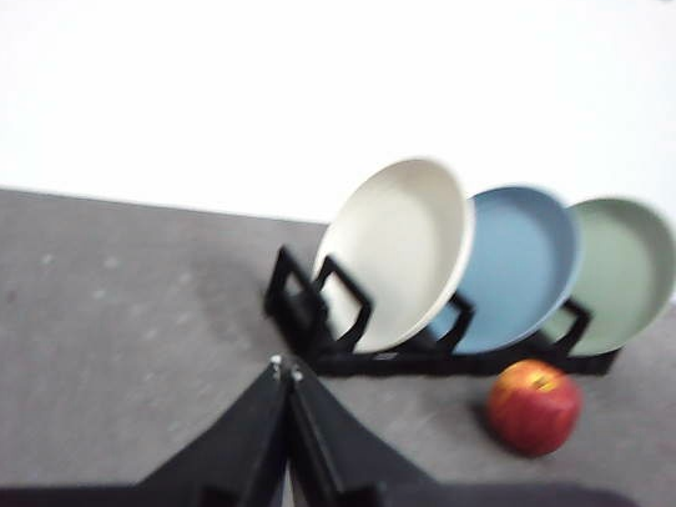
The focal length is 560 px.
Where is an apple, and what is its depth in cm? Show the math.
Pixel: (535, 401)
Edge pixels: (513, 446), (553, 367)
Span in pixels = √((553 - 513)² + (446 - 367)²) = 89 px
Actual span ≈ 7.7 cm
Depth = focal length × actual span / span in pixels = 560 × 7.7 / 89 = 48.4 cm
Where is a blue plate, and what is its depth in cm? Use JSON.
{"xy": [524, 260], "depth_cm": 59.7}
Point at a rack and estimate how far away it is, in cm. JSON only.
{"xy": [299, 314], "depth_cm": 53.8}
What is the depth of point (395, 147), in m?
0.884
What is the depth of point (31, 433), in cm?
37.6
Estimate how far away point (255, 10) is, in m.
0.728
